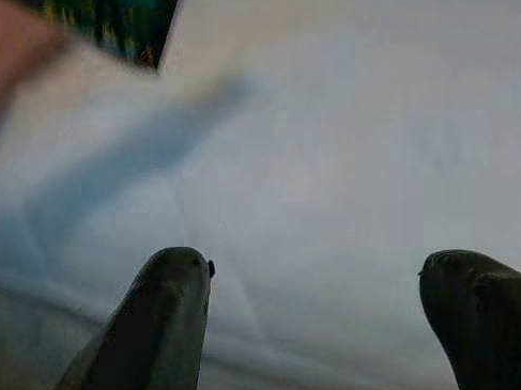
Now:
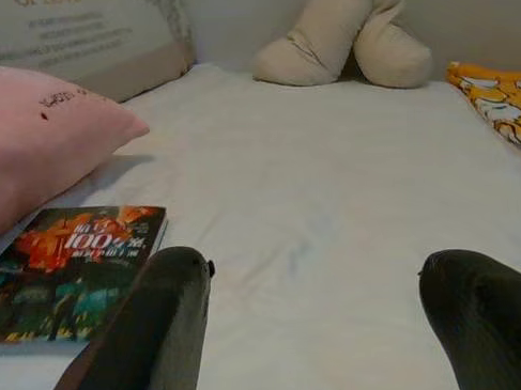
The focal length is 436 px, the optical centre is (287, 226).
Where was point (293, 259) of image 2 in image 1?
[317, 79]
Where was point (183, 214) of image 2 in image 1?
[214, 34]
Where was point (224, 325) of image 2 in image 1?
[243, 125]
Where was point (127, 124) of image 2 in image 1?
out of view
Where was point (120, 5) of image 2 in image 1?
out of view
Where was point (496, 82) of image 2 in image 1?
out of view
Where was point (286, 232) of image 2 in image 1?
[313, 56]
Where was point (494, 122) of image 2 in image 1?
out of view
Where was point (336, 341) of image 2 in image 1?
[345, 145]
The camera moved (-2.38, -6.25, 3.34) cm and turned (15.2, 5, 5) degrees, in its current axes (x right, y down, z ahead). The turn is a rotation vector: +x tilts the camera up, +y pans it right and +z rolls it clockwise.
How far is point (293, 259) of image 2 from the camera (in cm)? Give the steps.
Match in image 1: (317, 79)
Lens distortion: small
Without the rotation = (317, 79) rotated by (-15.2, -5, -5) degrees = (271, 200)
Parallax in y = 200 - 259 = -59 px
Pixels from centre = 200 - 226 = -26 px
Depth = (focal length * move down - pixels from centre * move ahead) / parallax = (436 * (-6.25) - (-26) * 3.34) / (-59) = (-2725 - (-86.84)) / (-59) = -2638.16 / (-59) = 44.7 cm
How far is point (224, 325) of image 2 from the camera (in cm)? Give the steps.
Match in image 1: (243, 125)
Lens distortion: small
Without the rotation = (243, 125) rotated by (-15.2, -5, -5) degrees = (202, 248)
Parallax in y = 248 - 325 = -77 px
Pixels from centre = 248 - 226 = 22 px
Depth = (focal length * move down - pixels from centre * move ahead) / parallax = (436 * (-6.25) - 22 * 3.34) / (-77) = (-2725 - 73.48) / (-77) = -2798.48 / (-77) = 36.3 cm
